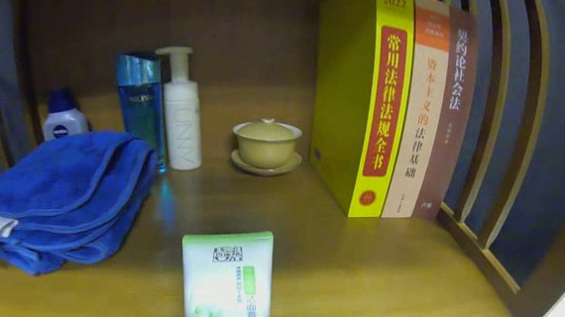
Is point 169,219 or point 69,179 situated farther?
point 169,219

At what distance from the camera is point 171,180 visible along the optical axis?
417 millimetres

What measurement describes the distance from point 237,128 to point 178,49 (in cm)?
15.3

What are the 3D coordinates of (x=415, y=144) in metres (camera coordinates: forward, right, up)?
(0.333, 0.144, 0.025)

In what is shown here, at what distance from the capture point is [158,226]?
0.311 meters

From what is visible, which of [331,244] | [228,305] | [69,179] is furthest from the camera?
[331,244]

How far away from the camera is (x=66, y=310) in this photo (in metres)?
0.185

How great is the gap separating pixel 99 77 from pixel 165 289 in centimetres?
37.4

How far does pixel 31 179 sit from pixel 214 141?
279 millimetres

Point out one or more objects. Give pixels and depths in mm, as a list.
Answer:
- teal box (142, 107): 383 mm
- wooden countertop (378, 289): 249 mm
- small blue-capped bottle (64, 116): 397 mm
- folded blue towel (61, 200): 240 mm
- saucer (280, 170): 437 mm
- white pump bottle (181, 110): 415 mm

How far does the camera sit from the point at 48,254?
0.217 meters

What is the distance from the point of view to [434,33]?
28.4cm

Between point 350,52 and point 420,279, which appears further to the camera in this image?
point 350,52

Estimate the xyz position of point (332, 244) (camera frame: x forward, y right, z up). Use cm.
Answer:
(30.8, 5.1, -9.4)

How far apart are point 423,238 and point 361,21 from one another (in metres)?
0.274

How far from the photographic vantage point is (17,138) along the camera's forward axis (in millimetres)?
365

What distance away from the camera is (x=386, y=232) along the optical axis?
1.102ft

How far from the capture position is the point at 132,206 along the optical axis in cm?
29.1
